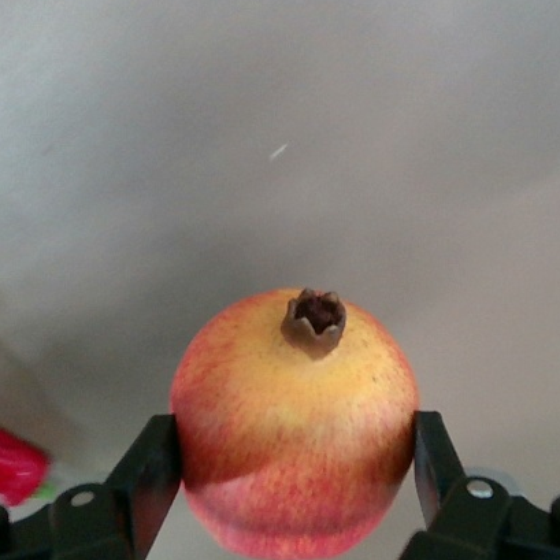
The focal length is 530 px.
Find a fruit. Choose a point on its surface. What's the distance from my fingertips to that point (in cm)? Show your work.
Where the fingertips would meet: at (295, 432), depth ≈ 16.4 cm
Fruit: at (295, 395), depth ≈ 13.1 cm
Forward = object depth − fingertip depth = 13.1 − 16.4 = -3.3 cm
Right of the fingertips ≈ 0.2 cm
Down from the fingertips ≈ -2.1 cm
Total distance = √(forward² + right² + down²) = √((-3.3)² + 0.2² + (-2.1)²) = 3.9 cm
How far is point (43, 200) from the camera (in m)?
0.311
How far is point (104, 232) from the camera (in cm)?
32.2
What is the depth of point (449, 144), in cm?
29.7
